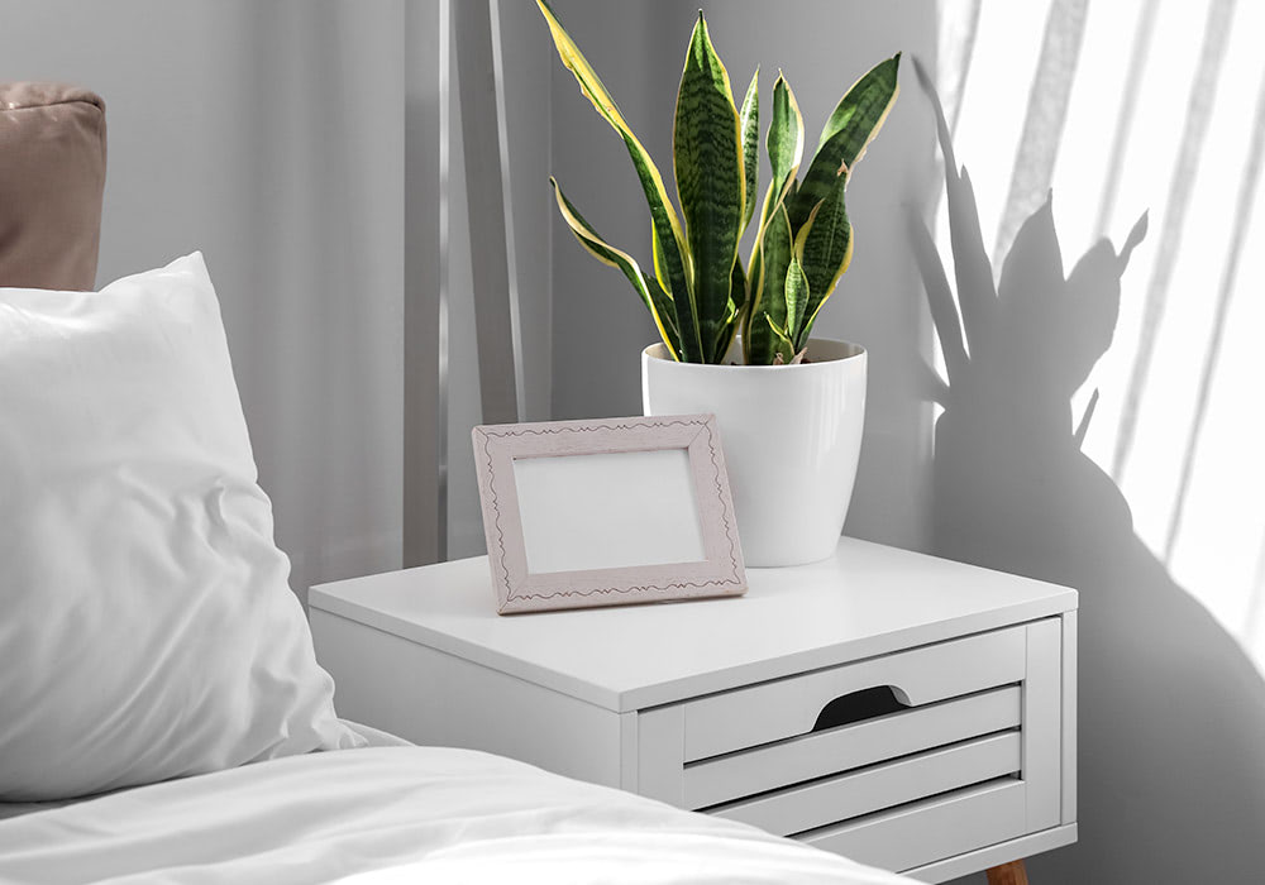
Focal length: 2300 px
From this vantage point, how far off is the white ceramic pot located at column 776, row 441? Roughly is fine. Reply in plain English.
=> Estimated at 1.7 m.
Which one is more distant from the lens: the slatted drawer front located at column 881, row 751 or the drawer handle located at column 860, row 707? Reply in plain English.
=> My answer is the drawer handle.
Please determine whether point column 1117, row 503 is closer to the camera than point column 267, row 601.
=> No.
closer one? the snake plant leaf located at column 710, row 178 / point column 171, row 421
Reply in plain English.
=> point column 171, row 421
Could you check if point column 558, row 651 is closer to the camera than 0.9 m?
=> No.
